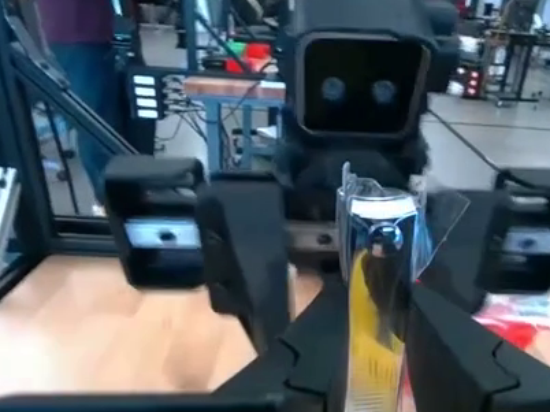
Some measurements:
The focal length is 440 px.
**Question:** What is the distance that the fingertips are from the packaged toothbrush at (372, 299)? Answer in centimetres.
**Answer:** 1.0 centimeters

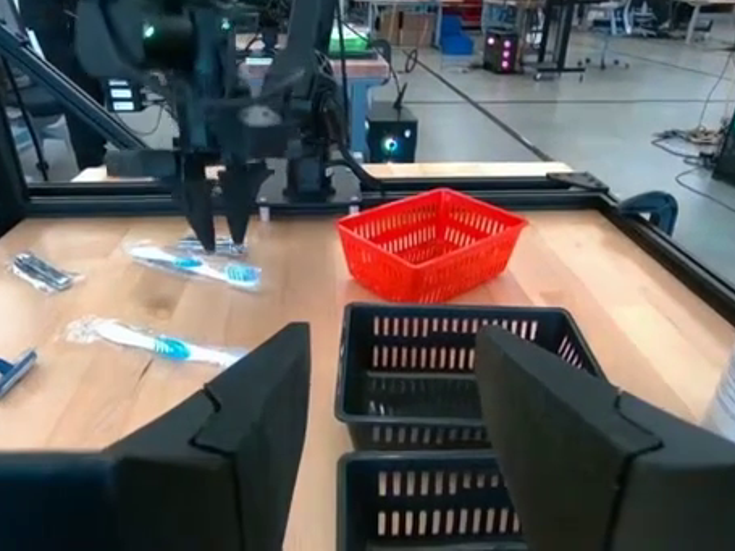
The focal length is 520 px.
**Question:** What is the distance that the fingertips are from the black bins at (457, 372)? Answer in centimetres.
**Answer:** 28.6 centimeters

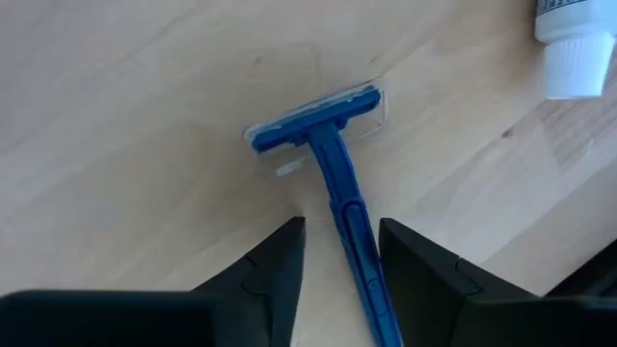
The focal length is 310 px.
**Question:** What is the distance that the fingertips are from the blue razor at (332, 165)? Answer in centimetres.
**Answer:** 2.8 centimeters

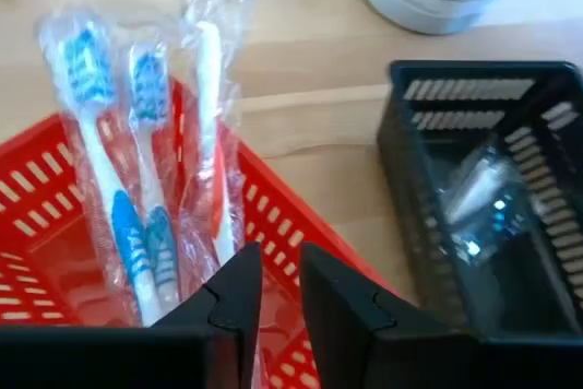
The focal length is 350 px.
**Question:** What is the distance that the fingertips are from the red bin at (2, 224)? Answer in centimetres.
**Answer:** 12.6 centimeters

